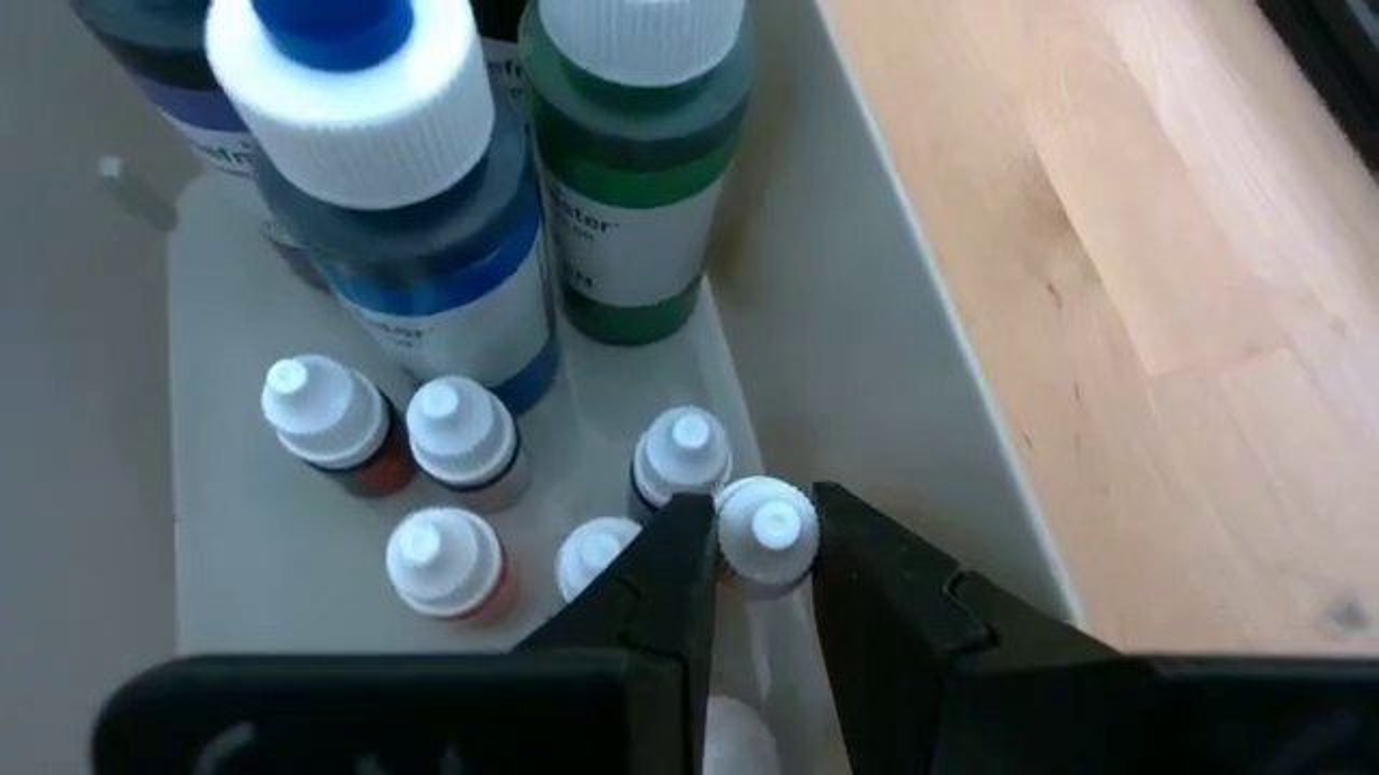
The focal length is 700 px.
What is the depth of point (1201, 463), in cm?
17.9
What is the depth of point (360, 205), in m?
0.08
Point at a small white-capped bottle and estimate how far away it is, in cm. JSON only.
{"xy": [462, 429], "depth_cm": 11.6}
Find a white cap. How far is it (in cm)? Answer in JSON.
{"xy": [317, 399], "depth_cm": 11.3}
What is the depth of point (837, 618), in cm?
8.7
